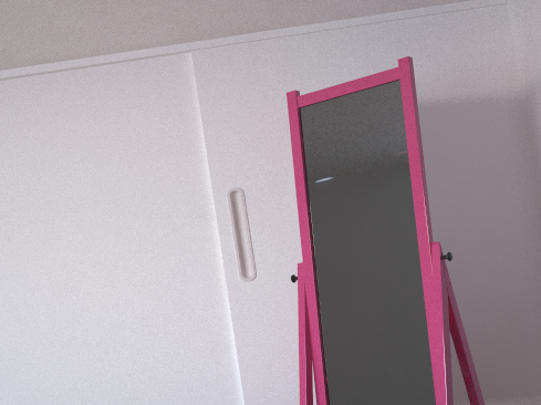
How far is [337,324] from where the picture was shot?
326 centimetres

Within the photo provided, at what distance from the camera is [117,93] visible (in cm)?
365

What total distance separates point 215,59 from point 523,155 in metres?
1.20

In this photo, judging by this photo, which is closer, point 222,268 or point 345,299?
point 345,299

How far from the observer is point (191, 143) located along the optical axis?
3.65m

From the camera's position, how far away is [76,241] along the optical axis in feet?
11.8

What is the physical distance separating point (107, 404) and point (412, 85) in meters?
1.58

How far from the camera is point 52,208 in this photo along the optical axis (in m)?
3.60

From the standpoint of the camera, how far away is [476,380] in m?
3.09

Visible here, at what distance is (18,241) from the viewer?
141 inches

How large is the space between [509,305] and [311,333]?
81cm

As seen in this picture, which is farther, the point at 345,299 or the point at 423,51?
the point at 423,51

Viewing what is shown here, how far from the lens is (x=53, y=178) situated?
11.8 ft

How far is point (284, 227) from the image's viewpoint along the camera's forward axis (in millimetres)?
3619

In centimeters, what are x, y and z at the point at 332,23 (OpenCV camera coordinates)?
(23, -66, 368)

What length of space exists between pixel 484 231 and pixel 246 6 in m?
1.20

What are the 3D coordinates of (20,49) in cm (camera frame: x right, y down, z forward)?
(-89, -55, 347)

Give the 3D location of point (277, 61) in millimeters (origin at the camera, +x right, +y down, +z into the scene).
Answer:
(23, -523, 3668)

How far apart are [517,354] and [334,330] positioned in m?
0.79

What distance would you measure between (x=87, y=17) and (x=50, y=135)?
513 millimetres
